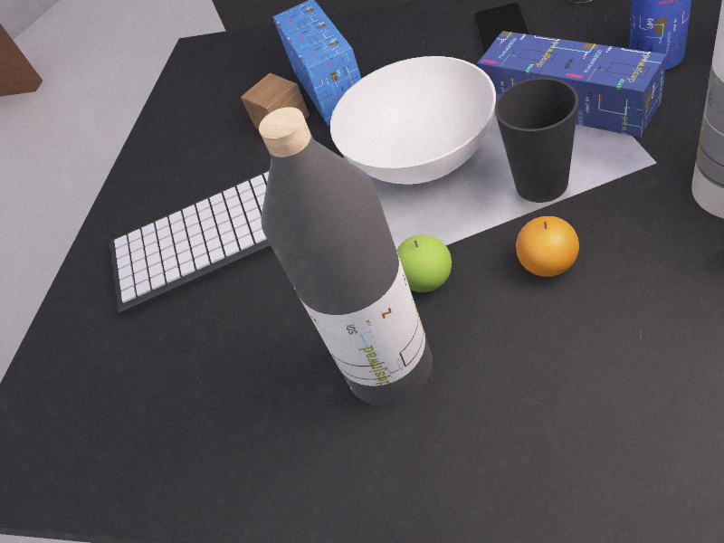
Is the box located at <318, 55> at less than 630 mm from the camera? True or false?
False.
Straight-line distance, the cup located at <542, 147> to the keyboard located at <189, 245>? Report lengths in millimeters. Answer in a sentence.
My estimate is 431 mm.
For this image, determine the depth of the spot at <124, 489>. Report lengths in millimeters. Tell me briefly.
Close to 660 mm.
